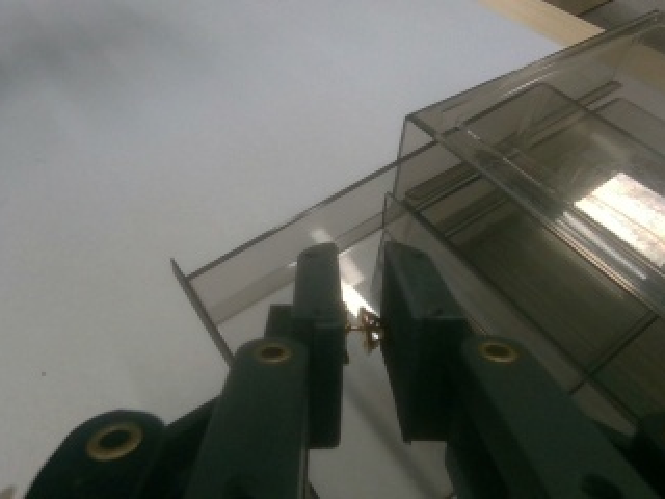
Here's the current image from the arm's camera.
**Please identify which of the pulled-out drawer at 285,265 and point 530,48 is nearest the camera. Reply in plain English.**
The pulled-out drawer at 285,265, by the look of it.

**Point 298,42 is how far from point 131,379 in inches? Reply in plain English.**
roughly 11.3 inches

